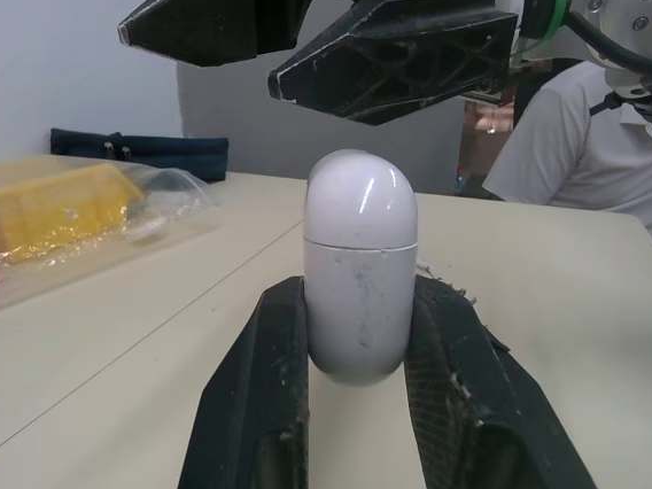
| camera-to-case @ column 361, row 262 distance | 77 mm |
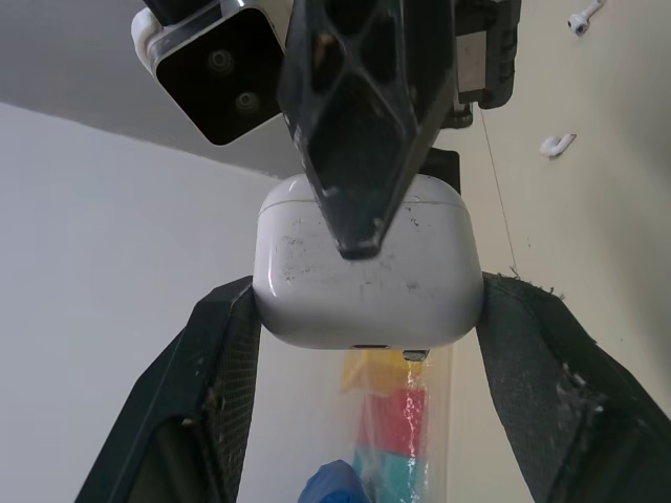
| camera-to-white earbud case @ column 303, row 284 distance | 89 mm |
